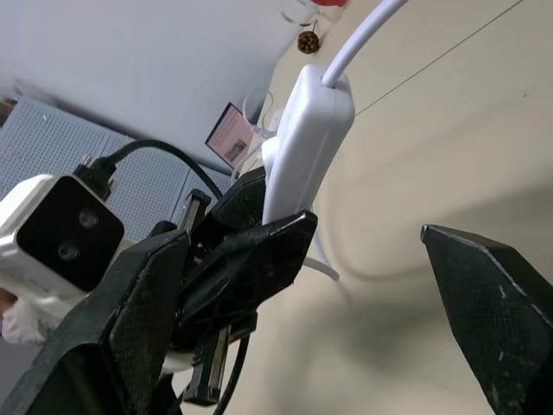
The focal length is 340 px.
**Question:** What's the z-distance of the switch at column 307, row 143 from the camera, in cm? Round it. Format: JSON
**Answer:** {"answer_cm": 8}

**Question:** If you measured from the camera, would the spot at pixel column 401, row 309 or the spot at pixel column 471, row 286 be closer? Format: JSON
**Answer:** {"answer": "spot at pixel column 471, row 286"}

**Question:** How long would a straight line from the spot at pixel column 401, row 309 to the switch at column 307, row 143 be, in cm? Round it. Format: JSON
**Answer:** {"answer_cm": 15}

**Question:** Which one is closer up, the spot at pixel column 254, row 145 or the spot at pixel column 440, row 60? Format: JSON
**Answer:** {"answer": "spot at pixel column 440, row 60"}

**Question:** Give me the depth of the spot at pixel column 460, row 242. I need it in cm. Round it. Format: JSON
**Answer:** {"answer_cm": 8}

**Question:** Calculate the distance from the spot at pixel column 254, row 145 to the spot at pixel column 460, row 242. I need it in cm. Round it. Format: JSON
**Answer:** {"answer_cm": 59}

